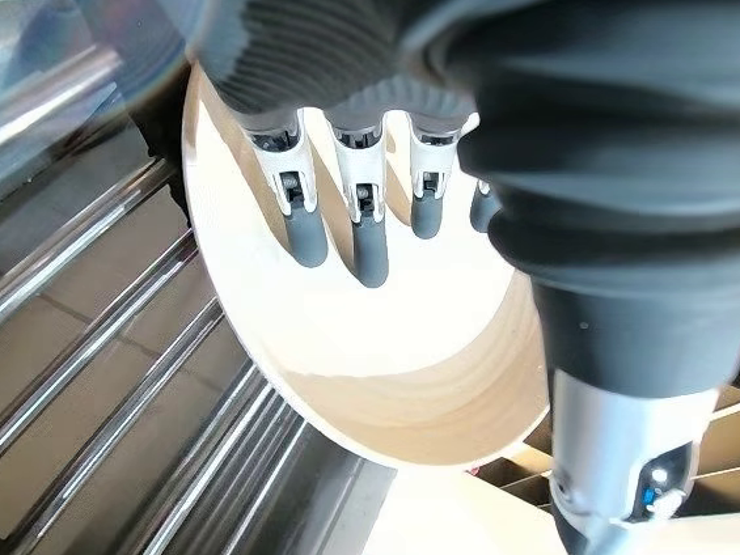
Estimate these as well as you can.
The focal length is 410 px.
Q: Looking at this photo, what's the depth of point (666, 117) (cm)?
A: 4.5cm
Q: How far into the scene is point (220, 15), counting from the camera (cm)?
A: 7.4cm
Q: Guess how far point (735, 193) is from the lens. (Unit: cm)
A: 4.6cm
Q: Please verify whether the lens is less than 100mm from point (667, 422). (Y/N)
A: Y
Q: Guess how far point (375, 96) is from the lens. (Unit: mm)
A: 88mm
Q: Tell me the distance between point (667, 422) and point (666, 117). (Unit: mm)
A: 46mm
